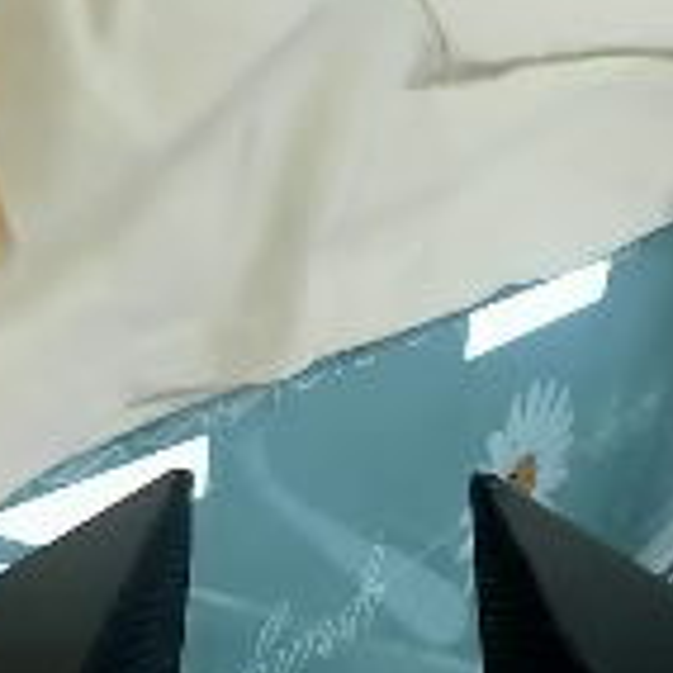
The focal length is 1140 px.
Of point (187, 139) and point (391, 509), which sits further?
point (391, 509)

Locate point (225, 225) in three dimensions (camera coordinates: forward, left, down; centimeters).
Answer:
(32.2, 3.1, -3.2)

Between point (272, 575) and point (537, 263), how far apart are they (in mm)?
191

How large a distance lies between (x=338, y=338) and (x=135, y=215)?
0.115m

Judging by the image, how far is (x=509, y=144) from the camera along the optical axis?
44.7cm

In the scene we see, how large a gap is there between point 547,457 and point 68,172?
37.0 centimetres

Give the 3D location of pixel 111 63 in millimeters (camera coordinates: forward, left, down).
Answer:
(270, 53, -65)

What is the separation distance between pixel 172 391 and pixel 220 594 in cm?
8.6

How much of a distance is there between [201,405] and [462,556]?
0.230 metres

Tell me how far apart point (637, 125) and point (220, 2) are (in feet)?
1.006

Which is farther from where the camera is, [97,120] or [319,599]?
[319,599]

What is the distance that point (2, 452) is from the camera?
0.911 ft

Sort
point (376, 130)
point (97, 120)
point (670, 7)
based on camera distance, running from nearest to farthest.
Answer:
point (97, 120)
point (376, 130)
point (670, 7)

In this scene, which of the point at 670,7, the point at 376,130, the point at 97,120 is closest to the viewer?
the point at 97,120

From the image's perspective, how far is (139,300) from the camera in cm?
30.2

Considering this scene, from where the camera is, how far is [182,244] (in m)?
0.310

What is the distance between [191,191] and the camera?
12.06 inches

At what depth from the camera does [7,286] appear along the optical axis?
10.41 inches

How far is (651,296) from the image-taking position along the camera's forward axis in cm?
63.8

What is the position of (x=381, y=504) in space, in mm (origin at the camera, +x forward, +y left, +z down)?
(450, -18, 67)

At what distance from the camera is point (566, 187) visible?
502mm

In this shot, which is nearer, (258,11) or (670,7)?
(258,11)

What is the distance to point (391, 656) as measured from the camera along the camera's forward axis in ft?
1.631
